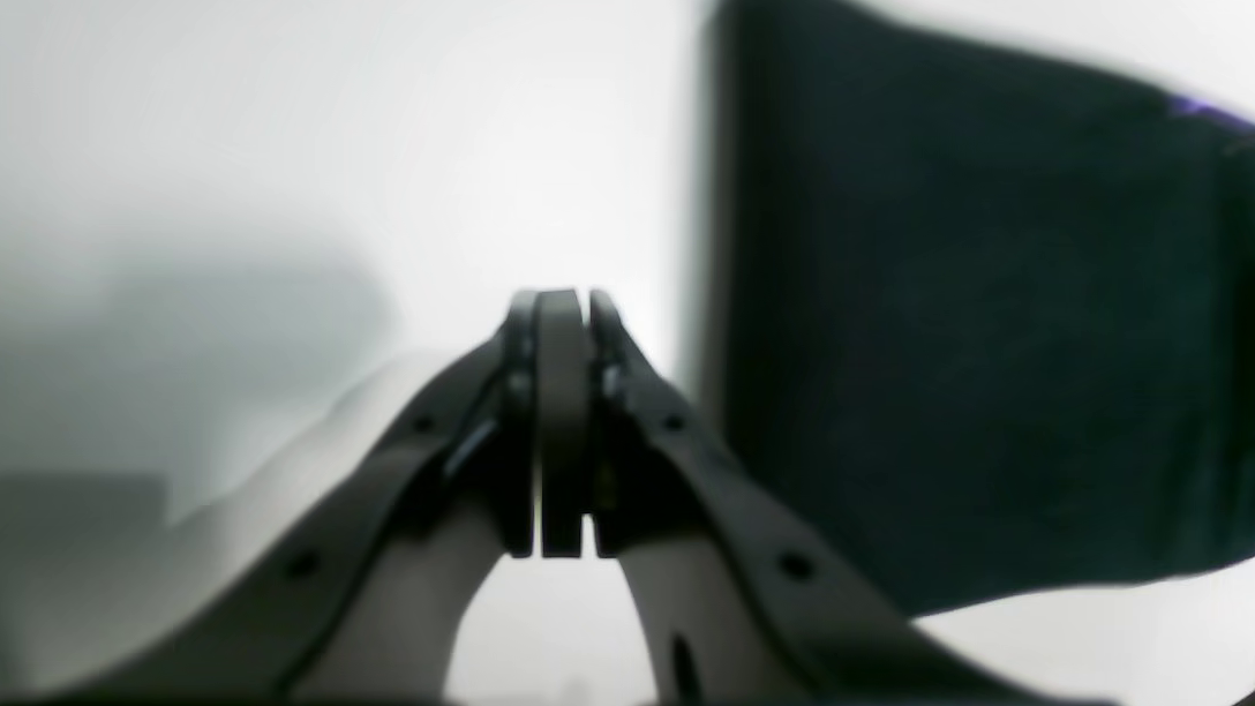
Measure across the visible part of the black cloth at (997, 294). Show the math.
True size ≈ 18.8 cm
Edges: (997, 46), (997, 595)
Size in pixels = 595 − 46 = 549 px
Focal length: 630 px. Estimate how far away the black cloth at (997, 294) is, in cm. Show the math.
Distance = focal length × true size ÷ size in pixels = 630 × 18.8 ÷ 549 = 21.6 cm
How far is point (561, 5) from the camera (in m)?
0.164
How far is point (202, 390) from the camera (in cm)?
15.0
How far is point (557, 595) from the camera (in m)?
0.175
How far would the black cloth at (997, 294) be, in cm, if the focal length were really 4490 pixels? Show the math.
Distance = focal length × true size ÷ size in pixels = 4490 × 18.8 ÷ 549 = 153.8 cm
